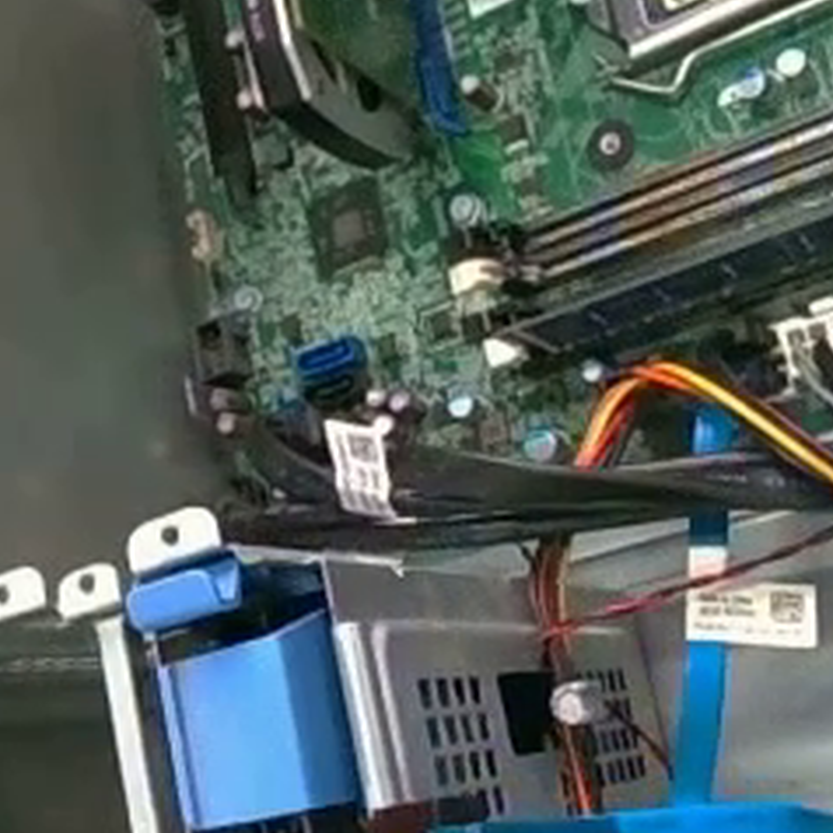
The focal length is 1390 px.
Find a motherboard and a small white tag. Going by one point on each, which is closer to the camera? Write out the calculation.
Motherboard: at (589, 57), depth ≈ 33.9 cm
Small white tag: at (768, 617), depth ≈ 27.4 cm
Depths: 27.4 < 33.9
Answer: small white tag
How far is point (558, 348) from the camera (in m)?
0.33
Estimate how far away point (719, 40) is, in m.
0.32
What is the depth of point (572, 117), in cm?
34.0
